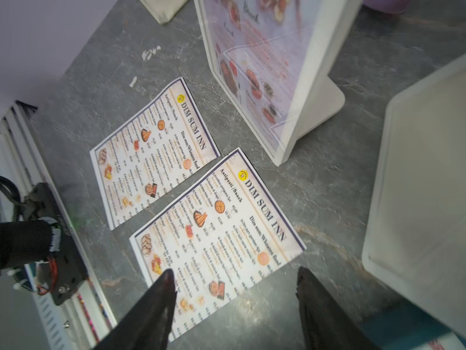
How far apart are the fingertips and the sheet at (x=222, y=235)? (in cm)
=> 15.9 cm
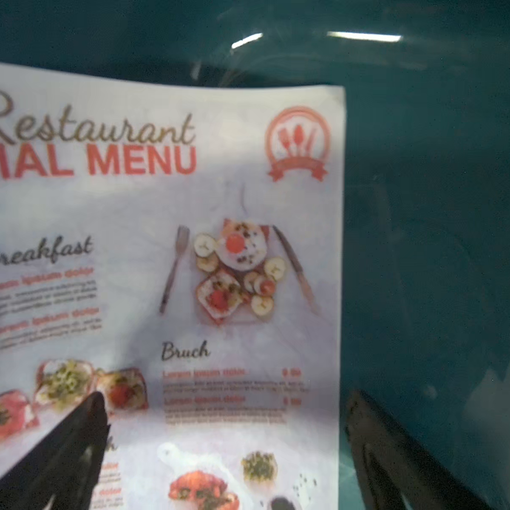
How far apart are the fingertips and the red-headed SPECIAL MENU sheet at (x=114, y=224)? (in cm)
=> 6.9 cm
